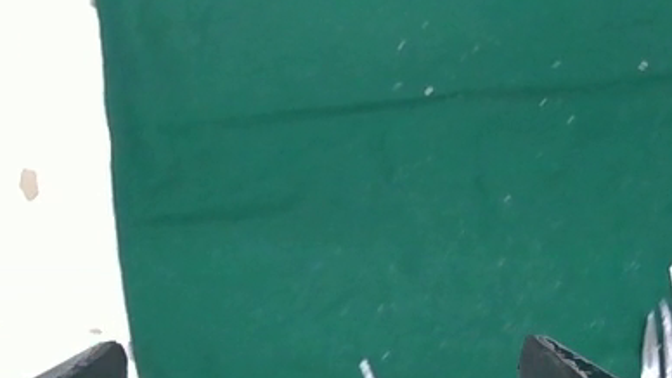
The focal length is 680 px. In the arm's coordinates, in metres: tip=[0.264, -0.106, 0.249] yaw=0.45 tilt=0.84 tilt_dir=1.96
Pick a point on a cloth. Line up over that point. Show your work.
Cloth: pixel (451, 73)
Where the gripper would land: (313, 279)
Offset right in the picture ≈ 0.079 m
Offset up in the picture ≈ 0.117 m
Picture right, in the arm's axes = (cos(yaw), sin(yaw)) = (cos(0.45), sin(0.45)) = (0.900, 0.435)
Picture up, in the arm's axes = (-sin(yaw), cos(yaw)) = (-0.435, 0.900)
Move = offset right × picture right + offset up × picture up = 0.079 × (0.900, 0.435) + 0.117 × (-0.435, 0.900) = (0.020, 0.140) m
New position = tip + move = (0.264, -0.106) + (0.020, 0.140) = (0.284, 0.034) m
Length of the move = √(0.020² + 0.140²) = 0.141 m
Lined up before the move (within 0.02 m)? 0.141 ≥ 0.02, so no
